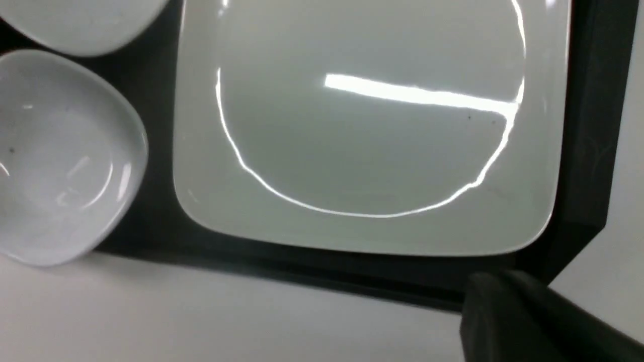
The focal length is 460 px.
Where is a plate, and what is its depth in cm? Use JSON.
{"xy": [370, 113], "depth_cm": 30.2}
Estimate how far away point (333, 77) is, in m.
0.303
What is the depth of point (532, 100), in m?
0.296
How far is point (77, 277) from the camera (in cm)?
30.6
